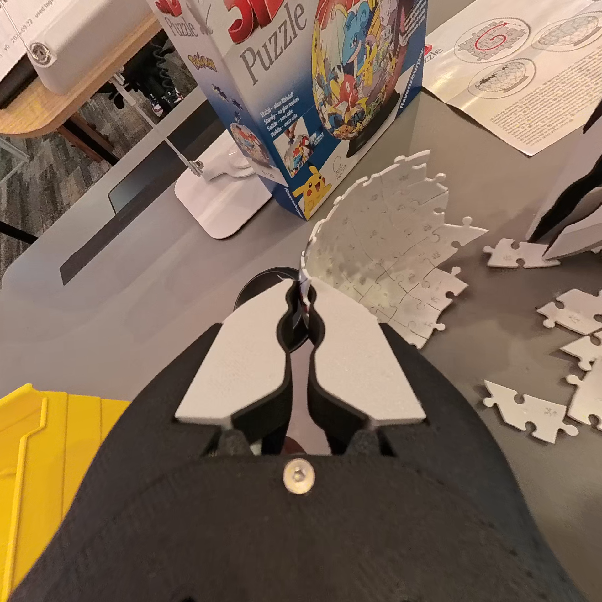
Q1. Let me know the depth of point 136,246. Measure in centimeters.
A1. ~36.1 centimeters

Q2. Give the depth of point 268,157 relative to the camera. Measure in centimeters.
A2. ~19.8 centimeters

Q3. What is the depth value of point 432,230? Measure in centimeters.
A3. ~17.5 centimeters

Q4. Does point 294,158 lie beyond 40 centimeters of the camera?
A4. no

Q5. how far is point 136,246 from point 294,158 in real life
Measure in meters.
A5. ~0.278 meters

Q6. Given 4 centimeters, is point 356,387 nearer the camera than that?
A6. no

